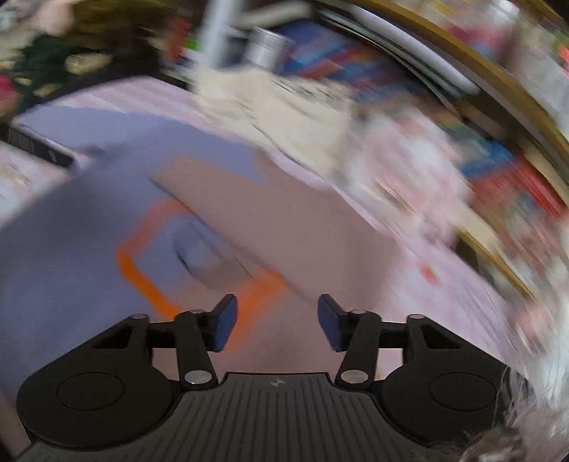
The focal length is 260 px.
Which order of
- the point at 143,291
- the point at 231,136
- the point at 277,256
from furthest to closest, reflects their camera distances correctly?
the point at 231,136 → the point at 277,256 → the point at 143,291

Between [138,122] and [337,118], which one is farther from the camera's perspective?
[337,118]

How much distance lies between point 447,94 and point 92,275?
0.563 meters

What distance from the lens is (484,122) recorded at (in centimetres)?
38.6

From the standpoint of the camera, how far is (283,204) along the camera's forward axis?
1.078 feet

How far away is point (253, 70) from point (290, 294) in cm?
42.9

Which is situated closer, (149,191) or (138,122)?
(149,191)

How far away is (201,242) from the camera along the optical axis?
0.801ft

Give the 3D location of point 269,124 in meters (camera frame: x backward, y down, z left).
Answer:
(-0.437, -0.199, 0.012)

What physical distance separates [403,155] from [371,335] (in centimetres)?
33.8

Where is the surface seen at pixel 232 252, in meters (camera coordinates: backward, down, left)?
(-0.250, 0.014, 0.042)

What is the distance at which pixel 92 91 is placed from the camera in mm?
415

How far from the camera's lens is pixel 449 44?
0.926 feet

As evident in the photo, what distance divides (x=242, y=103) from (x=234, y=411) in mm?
492

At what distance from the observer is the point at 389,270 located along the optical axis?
322 millimetres

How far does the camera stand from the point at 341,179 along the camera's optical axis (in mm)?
427

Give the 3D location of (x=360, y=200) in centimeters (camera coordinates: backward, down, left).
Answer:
(-40.9, -6.0, -13.4)

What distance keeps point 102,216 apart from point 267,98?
355mm

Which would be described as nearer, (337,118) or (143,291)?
(143,291)

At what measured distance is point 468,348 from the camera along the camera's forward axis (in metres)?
0.058

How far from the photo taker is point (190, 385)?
0.053 m

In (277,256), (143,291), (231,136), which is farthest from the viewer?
(231,136)

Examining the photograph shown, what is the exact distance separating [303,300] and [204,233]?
115 millimetres
